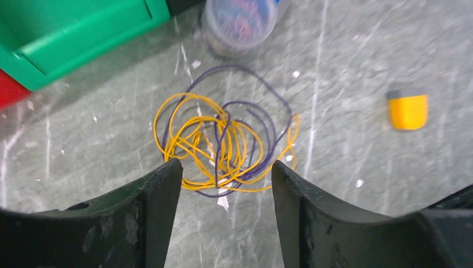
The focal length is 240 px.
In image terms, is the small yellow block left of the end effector? Yes or no?
Answer: no
How far is it, along the gripper's heading, from the fingertips to the small yellow block? Round it.
Answer: Along the tool axis, the small yellow block sits beyond the tool tip by 13 centimetres.
